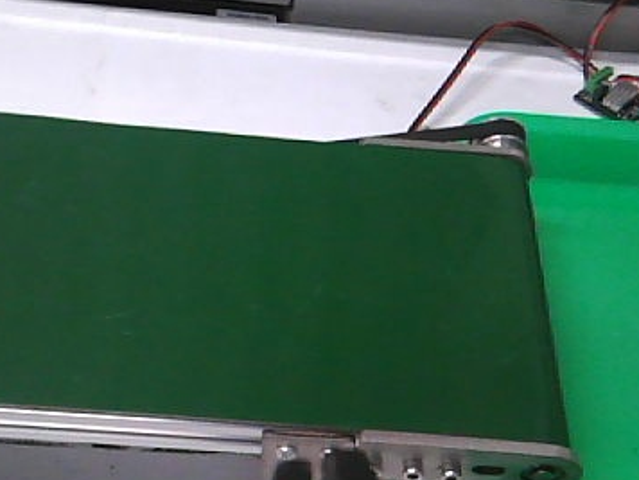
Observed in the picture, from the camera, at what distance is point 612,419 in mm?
392

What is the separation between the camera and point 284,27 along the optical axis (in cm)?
56.7

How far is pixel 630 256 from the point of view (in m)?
0.46

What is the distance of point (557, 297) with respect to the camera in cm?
43.8

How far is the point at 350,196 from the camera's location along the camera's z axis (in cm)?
38.3

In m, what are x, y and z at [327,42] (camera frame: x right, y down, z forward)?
(0.005, -0.124, 0.563)

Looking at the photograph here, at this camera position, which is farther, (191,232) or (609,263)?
(609,263)

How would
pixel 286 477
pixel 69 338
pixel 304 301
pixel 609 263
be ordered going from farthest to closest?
pixel 609 263 > pixel 304 301 > pixel 69 338 > pixel 286 477

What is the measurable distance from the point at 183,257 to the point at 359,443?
0.10 meters

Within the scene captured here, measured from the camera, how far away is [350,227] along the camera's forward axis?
0.37 m

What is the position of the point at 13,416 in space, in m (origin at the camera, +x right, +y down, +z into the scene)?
(-0.105, 0.061, 0.302)

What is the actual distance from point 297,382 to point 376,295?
5.2cm

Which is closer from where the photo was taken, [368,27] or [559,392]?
[559,392]

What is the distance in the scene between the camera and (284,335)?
332mm

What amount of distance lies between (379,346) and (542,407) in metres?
0.06

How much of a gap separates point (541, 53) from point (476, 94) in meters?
0.07

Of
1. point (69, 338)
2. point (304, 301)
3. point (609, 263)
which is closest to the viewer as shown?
point (69, 338)

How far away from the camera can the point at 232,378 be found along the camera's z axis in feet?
1.04

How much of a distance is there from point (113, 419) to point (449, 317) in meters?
0.13

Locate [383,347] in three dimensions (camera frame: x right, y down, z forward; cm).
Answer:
(2.4, 4.1, 33.2)

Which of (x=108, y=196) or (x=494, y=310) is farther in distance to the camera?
(x=108, y=196)

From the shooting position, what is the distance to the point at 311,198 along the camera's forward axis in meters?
0.38

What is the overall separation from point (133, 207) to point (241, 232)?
0.152ft
